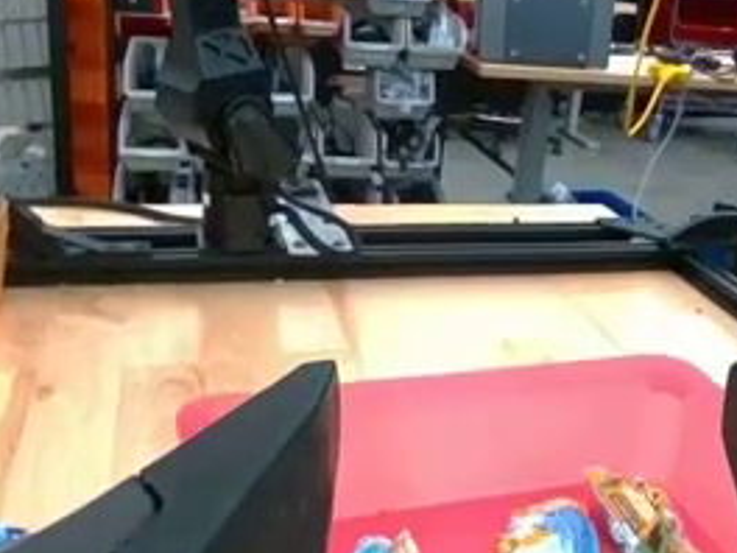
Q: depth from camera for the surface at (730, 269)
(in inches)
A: Looks like 30.0in.
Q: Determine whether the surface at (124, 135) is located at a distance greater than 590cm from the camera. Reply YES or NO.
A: NO
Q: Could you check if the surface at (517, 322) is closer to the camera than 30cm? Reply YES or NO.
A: NO
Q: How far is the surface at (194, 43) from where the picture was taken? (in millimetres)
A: It's roughly 621mm from the lens.
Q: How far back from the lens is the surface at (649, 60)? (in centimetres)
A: About 248.3cm.
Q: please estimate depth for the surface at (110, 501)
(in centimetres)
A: Estimated at 7.3cm.
